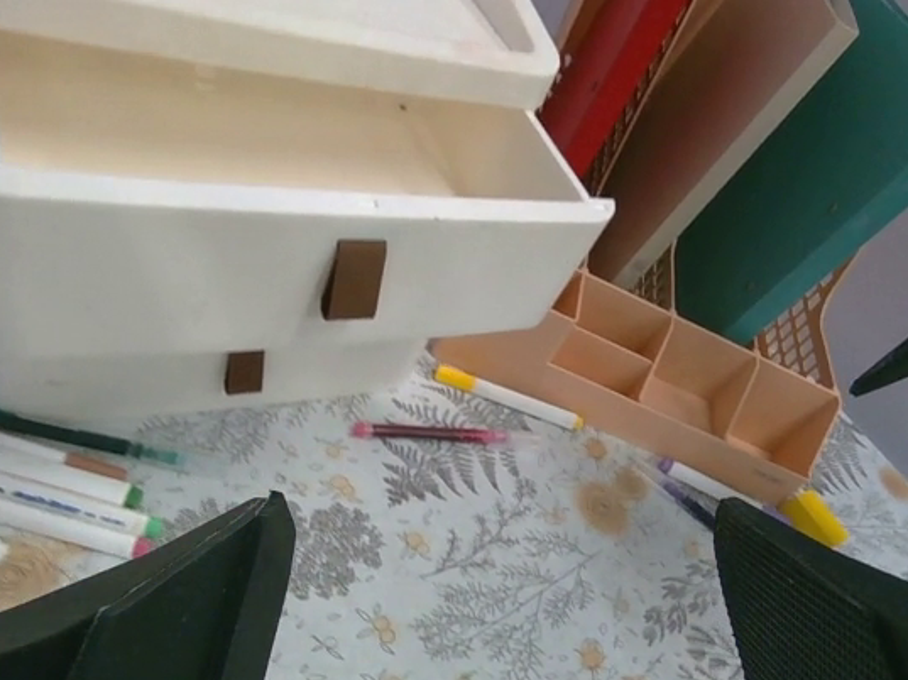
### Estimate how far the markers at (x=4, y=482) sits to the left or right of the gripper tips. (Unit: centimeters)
25.7 centimeters left, more or less.

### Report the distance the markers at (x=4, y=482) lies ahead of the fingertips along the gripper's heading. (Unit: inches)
The markers at (x=4, y=482) is 5.0 inches ahead.

